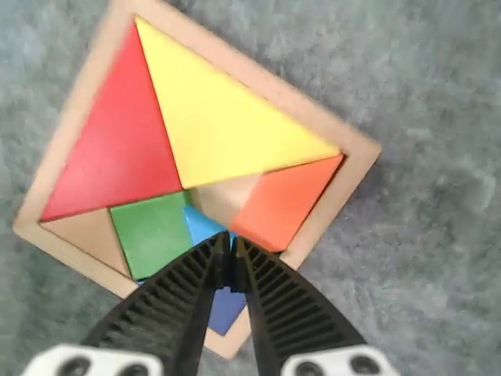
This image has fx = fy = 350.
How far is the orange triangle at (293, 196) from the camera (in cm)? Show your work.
Real size ≈ 2.6 cm
Edge pixels: (261, 175), (311, 208)
Size in pixels = √((311 − 261)² + (208 − 175)²) = 60 px
Distance = focal length × real size / size in pixels = 350 × 2.6 / 60 = 15.2 cm
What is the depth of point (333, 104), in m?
0.150
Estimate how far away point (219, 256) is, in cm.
11.4
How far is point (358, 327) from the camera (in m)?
0.171
